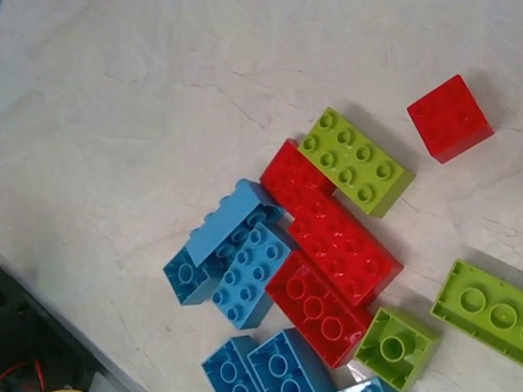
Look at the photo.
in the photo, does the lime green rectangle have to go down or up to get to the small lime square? Down.
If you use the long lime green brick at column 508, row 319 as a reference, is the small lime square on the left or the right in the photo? Left.
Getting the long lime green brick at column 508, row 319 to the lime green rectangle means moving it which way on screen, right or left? Left.
